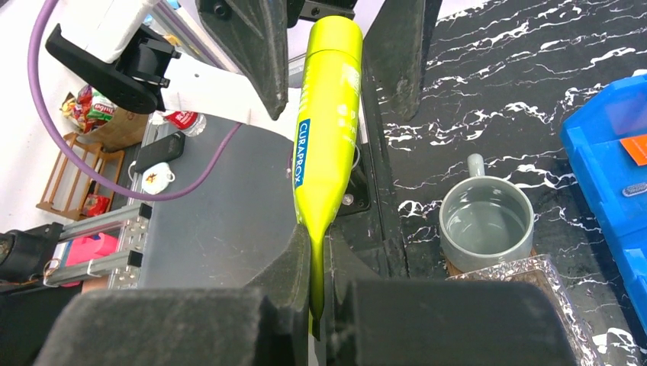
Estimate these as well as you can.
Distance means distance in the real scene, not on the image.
The spot at (294, 106) and the spot at (140, 136): distance?
2177 mm.

Is the spot at (227, 159) at less than 400 mm from the camera?
No.

Depth order question: does the spot at (92, 54) come after the spot at (127, 229) going away from the camera?
No.

Range to the spot at (298, 242)?
113 mm.

which is nearer, the spot at (84, 136) or the spot at (294, 106)
The spot at (294, 106).

Estimate how far from the lens the spot at (140, 136) is.
2243 mm.

How far do you reckon the spot at (227, 159) is from the spot at (92, 54)?
367 mm.

